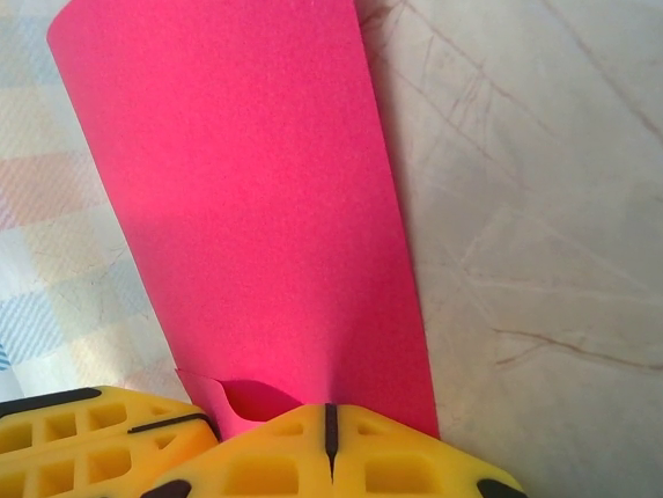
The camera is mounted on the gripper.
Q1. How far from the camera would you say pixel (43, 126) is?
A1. 6.5 inches

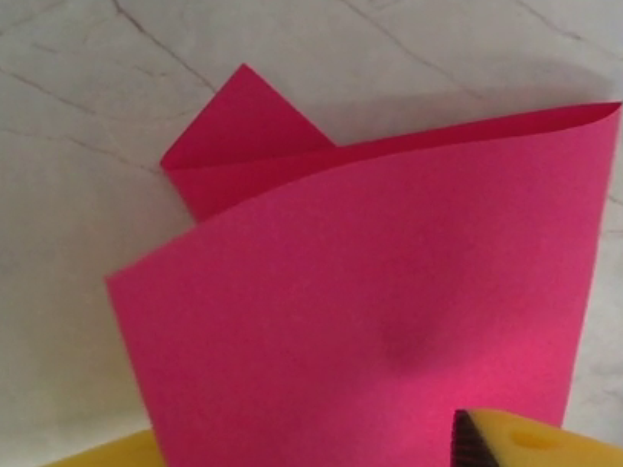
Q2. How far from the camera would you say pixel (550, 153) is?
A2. 3.9 inches

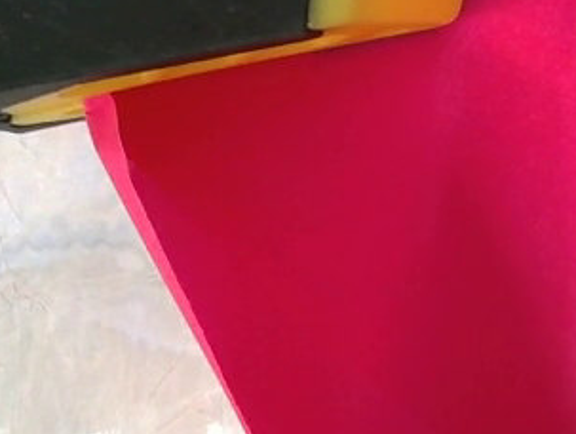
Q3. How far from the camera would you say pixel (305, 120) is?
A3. 4.2 inches

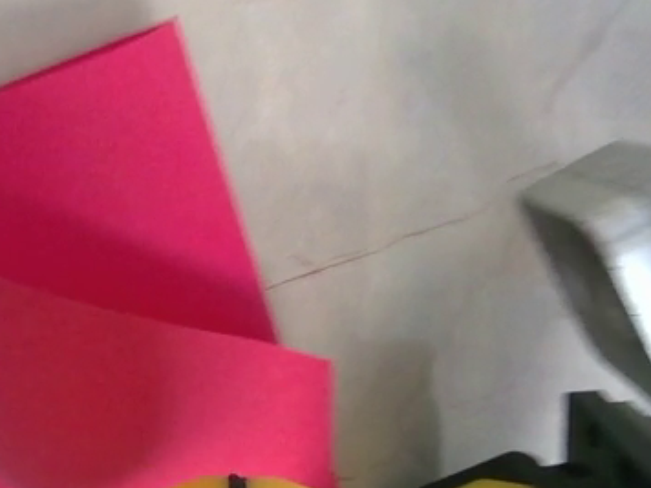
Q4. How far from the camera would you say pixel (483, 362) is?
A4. 7.7 inches

